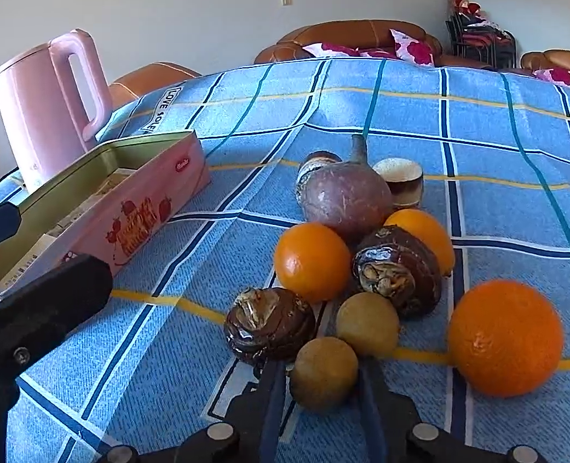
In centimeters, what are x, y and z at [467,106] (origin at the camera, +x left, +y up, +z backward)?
(-19.3, 14.4, -31.1)

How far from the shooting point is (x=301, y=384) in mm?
103

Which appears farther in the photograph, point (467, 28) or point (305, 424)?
point (467, 28)

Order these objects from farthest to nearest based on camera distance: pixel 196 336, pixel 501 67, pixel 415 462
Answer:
1. pixel 501 67
2. pixel 196 336
3. pixel 415 462

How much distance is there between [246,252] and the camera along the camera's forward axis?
0.189 metres

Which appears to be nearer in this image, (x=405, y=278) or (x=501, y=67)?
(x=405, y=278)

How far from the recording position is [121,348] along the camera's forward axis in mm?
147

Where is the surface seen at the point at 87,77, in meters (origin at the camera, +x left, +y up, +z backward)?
(0.274, 0.221, -0.372)

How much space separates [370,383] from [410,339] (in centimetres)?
4.9

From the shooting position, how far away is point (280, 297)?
5.26 inches

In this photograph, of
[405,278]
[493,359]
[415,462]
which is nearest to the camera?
[415,462]

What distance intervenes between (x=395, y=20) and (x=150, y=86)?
2731 millimetres

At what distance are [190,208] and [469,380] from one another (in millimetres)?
218

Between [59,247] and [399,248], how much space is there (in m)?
0.181

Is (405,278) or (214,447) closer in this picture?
(214,447)

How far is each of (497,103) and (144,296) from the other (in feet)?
1.256

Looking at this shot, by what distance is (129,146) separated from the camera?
1.051ft

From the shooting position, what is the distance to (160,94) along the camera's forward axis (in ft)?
1.598

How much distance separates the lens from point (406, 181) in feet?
0.606

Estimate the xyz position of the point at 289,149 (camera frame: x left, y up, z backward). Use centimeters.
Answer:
(-0.3, 7.3, -29.3)

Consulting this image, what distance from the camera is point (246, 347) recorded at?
0.123m

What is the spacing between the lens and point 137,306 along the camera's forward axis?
0.170m

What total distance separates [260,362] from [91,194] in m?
0.306
